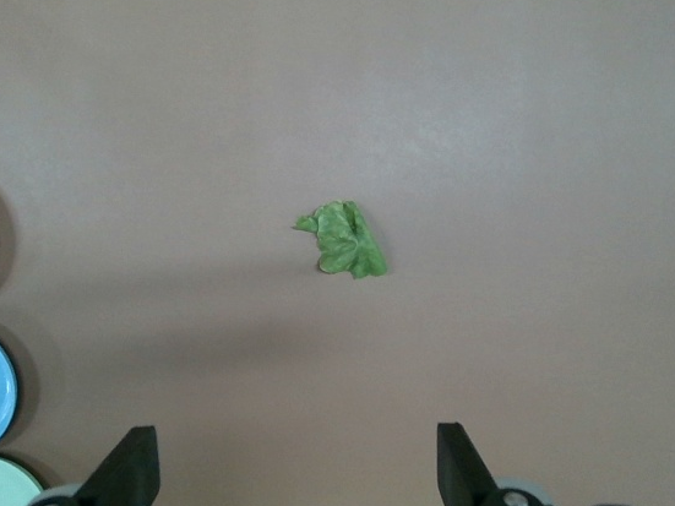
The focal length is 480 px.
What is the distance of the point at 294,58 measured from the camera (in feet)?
1.959

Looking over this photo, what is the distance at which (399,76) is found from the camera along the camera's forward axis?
23.65 inches

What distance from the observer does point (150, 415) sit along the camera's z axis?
0.655 metres

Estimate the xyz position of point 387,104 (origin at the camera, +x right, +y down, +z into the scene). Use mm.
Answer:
(64, -188, 605)

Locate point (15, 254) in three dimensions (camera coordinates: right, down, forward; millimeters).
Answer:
(-433, 2, 626)

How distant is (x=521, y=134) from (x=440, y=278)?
21.2 cm

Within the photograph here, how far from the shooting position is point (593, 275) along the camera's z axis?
0.632 meters

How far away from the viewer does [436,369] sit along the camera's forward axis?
2.135 ft

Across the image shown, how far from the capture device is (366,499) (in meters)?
0.669

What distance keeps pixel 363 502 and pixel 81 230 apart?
1.780 feet

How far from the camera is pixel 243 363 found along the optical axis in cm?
64.8

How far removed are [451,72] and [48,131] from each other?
52.4cm

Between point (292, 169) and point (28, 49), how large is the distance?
368 millimetres

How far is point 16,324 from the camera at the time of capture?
2.092ft

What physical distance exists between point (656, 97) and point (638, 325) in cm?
29.7

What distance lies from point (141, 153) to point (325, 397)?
408mm

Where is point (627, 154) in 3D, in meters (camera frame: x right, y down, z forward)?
(0.373, -0.126, 0.612)

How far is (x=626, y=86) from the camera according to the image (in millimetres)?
601
